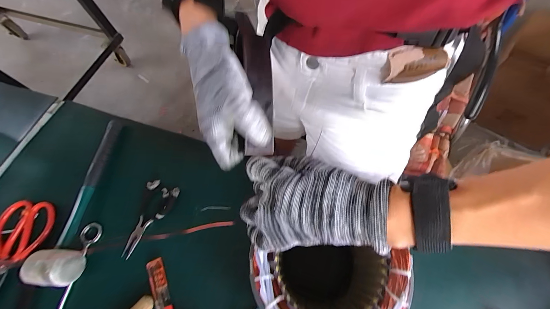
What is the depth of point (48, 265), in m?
0.33
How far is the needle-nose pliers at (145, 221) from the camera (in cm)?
40.4
